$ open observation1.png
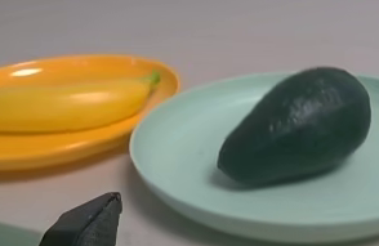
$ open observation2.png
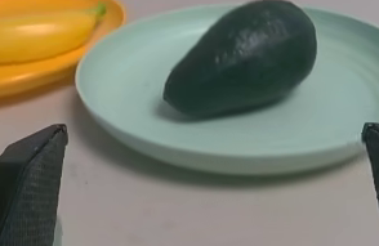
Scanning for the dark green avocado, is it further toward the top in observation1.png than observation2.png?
No

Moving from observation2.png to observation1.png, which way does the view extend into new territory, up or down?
Up

